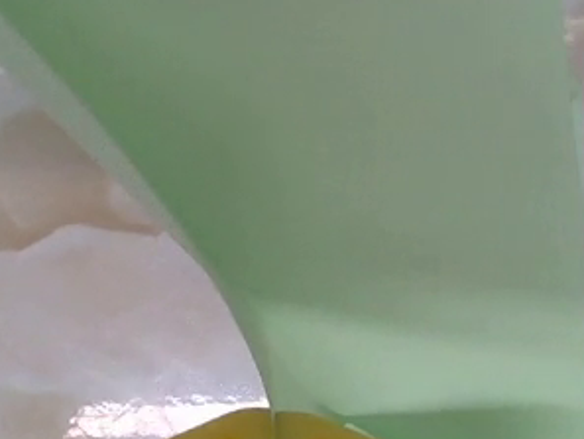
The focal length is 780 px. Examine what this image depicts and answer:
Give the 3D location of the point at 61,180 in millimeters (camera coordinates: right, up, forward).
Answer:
(-42, 7, 141)

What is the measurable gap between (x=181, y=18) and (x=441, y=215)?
6.1 centimetres

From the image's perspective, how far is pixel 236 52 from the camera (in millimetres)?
138

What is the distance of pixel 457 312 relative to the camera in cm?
15.2

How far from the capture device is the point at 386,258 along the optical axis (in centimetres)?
15.0

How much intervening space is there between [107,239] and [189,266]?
0.016m

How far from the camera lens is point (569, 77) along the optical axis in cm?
14.0

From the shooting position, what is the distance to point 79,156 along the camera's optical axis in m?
0.140

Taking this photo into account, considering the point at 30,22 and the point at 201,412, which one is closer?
the point at 30,22

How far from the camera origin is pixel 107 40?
0.448 feet

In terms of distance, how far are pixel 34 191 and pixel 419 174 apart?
72mm

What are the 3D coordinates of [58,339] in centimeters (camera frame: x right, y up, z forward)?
(-4.5, -2.3, 15.0)

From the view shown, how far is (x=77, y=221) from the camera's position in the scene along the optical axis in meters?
0.143

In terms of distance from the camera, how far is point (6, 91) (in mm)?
136

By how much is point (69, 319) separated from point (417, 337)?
6.7 centimetres

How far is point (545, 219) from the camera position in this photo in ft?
0.487

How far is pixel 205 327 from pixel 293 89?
0.049m

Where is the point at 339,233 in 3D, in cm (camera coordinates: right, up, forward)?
(0.9, -0.2, 14.8)

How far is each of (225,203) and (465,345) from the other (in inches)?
2.14
